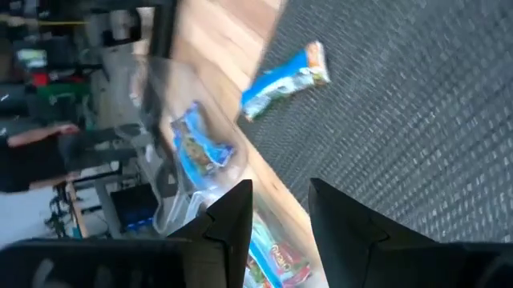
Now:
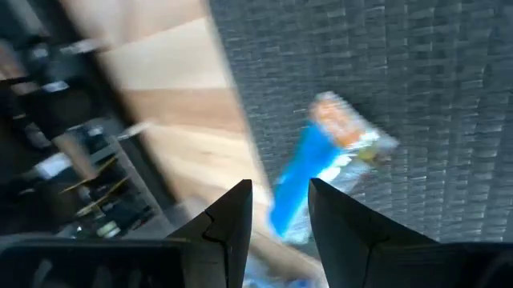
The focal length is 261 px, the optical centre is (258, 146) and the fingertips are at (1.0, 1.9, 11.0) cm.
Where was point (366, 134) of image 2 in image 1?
[320, 66]
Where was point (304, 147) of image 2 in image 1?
[292, 60]
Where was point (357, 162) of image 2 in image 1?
[310, 79]
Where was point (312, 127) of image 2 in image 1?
[302, 53]
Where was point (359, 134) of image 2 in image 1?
[319, 67]
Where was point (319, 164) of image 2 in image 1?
[296, 72]
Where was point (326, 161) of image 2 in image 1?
[299, 69]
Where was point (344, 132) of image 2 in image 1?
[314, 62]
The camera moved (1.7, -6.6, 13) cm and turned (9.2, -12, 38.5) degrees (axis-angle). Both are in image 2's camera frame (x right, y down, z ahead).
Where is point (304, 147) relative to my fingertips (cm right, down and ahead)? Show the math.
In image 1: (292, 60)
Lens distortion: small
Without the rotation = (292, 60) rotated by (-9.2, 12, -38.5) degrees = (295, 80)
Disparity in y = 80 − 147 = -67 px
Pixels from centre = 80 − 146 = -66 px
Depth = (focal length × move down − pixels from centre × move ahead) ÷ disparity = (261 × (-6.6) − (-66) × 13) ÷ (-67) = (-1722.6 − (-858)) ÷ (-67) = -864.6 ÷ (-67) = 12.9 cm
Right of the camera = (x − centre x) × depth ÷ focal length = (304 − 258) × 12.9 ÷ 261 = 2.3 cm
Down from the camera = (y − centre y) × depth ÷ focal length = (147 − 146) × 12.9 ÷ 261 = 0.0 cm
Offset = (right, down, depth) − fingertips = (2.3, 0.0, 12.9) − (1.0, 1.9, 11.0) = (1.3, -1.9, 1.9) cm
If I closed now, would that point be between the fingertips? no
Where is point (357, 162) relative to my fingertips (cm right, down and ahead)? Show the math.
In image 1: (310, 79)
Lens distortion: small
Without the rotation = (310, 79) rotated by (-9.2, 12, -38.5) degrees = (321, 82)
Disparity in y = 82 − 162 = -80 px
Pixels from centre = 82 − 146 = -64 px
Depth = (focal length × move down − pixels from centre × move ahead) ÷ disparity = (261 × (-6.6) − (-64) × 13) ÷ (-80) = (-1722.6 − (-832)) ÷ (-80) = -890.6 ÷ (-80) = 11.1 cm
Right of the camera = (x − centre x) × depth ÷ focal length = (357 − 258) × 11.1 ÷ 261 = 4.2 cm
Down from the camera = (y − centre y) × depth ÷ focal length = (162 − 146) × 11.1 ÷ 261 = 0.7 cm
Offset = (right, down, depth) − fingertips = (4.2, 0.7, 11.1) − (1.0, 1.9, 11.0) = (3.2, -1.2, 0.1) cm
If I closed now, would that point be between the fingertips? maybe
